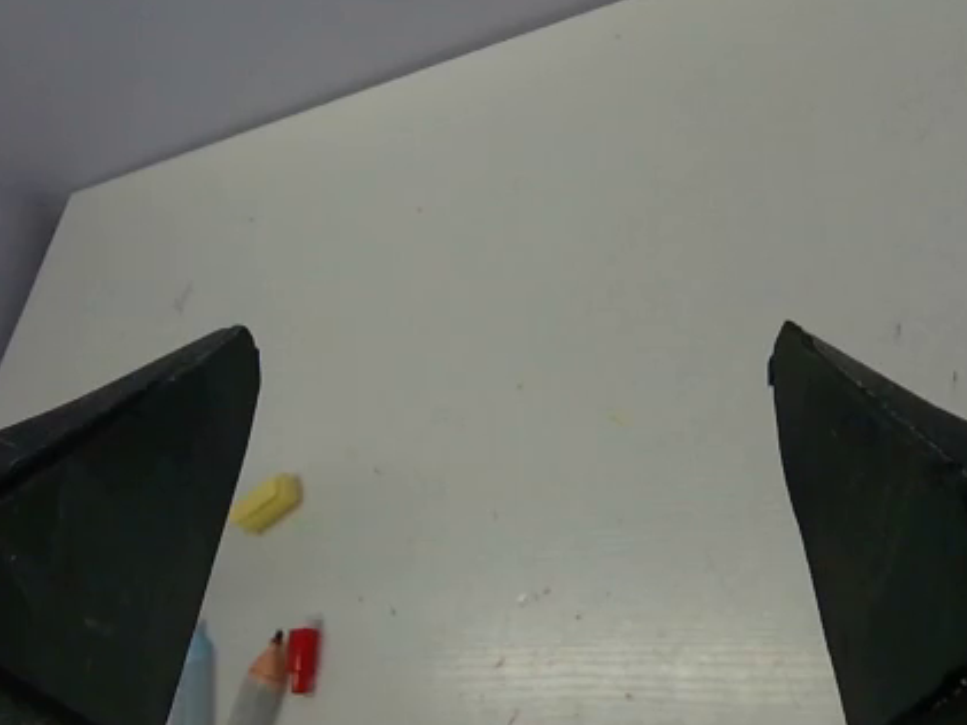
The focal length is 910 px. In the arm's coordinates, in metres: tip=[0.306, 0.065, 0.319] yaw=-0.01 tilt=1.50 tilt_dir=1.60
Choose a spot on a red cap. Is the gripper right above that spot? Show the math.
Red cap: at (302, 638)
Spot straight below the gripper: (916, 661)
Error right in the image ≈ -0.328 m
Error up in the image ≈ 0.036 m
Image right, in the arm's axes = (cos(yaw), sin(yaw)) = (cos(-0.01), sin(-0.01)) = (1.000, -0.010)
Image up, in the arm's axes = (-sin(yaw), cos(yaw)) = (0.010, 1.000)
Move = error right × image right + error up × image up = -0.328 × (1.000, -0.010) + 0.036 × (0.010, 1.000) = (-0.328, 0.039) m
Goal = tip + move = (0.306, 0.065) + (-0.328, 0.039) = (-0.022, 0.104) m
Length of the move = √((-0.328)² + 0.039²) = 0.330 m
Lined up (within 0.02 m)? 0.330 ≥ 0.02, so no
